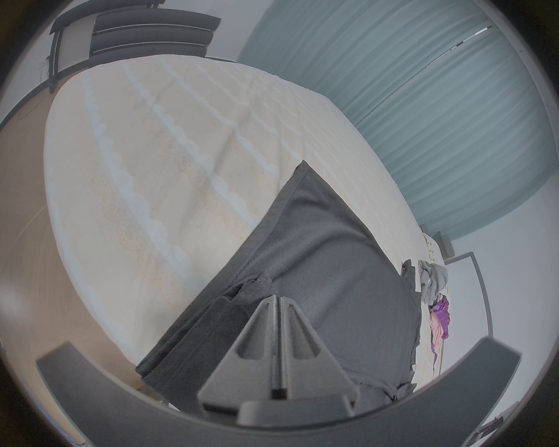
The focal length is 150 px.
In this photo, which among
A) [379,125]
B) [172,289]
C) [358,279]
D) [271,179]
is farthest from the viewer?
[379,125]

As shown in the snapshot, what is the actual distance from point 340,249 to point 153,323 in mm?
231

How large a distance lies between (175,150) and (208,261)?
0.118m

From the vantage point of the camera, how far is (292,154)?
24.6cm

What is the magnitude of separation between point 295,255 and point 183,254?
10.7cm

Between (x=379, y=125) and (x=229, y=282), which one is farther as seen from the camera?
(x=379, y=125)

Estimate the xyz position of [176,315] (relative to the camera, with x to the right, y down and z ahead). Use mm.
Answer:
(-74, 67, 86)

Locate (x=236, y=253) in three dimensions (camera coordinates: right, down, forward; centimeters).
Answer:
(-3.8, 2.7, 13.0)

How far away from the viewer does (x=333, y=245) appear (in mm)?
208

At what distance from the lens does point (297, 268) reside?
0.521 ft

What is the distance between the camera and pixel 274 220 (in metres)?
0.163

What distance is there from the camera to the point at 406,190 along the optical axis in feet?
4.113

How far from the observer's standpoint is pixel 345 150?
0.461 meters

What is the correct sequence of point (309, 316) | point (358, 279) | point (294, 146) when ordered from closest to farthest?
point (309, 316) < point (358, 279) < point (294, 146)

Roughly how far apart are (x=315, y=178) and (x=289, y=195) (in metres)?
0.067

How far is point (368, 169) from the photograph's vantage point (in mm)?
550

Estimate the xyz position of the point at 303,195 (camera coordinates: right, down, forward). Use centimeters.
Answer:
(3.5, -3.8, 20.7)

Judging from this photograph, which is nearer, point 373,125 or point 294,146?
point 294,146

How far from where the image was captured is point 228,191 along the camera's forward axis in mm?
150

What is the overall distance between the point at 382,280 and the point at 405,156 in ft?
4.945

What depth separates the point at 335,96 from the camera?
3.813ft

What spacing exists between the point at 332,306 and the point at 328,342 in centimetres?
4.4

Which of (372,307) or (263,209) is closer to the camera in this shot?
(263,209)
